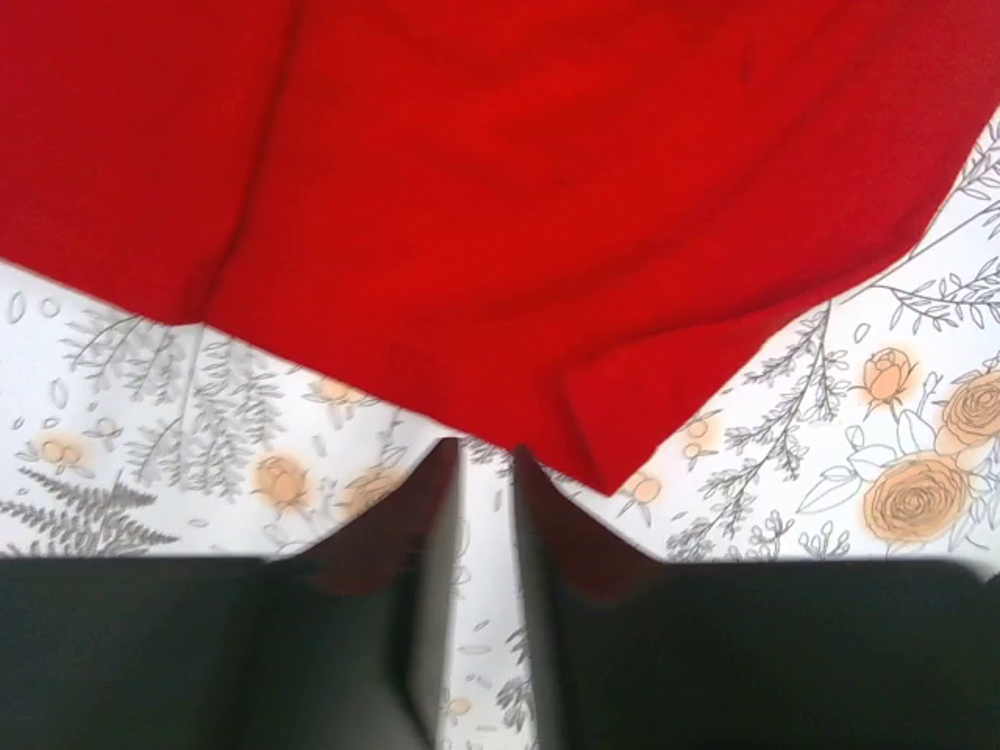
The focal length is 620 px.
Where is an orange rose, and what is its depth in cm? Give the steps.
Pixel: (914, 500)
Endpoints: (879, 536), (953, 462)
Size in the image = sqrt((953 - 879)^2 + (536 - 462)^2) = 105 px
Physical size ≈ 3.8 cm
Distance = focal length * physical size / size in the image = 620 * 3.8 / 105 = 22.4 cm
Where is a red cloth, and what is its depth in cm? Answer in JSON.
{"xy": [528, 219], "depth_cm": 19.2}
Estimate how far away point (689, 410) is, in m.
0.217
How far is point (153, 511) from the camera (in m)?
0.233
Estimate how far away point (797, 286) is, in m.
0.200
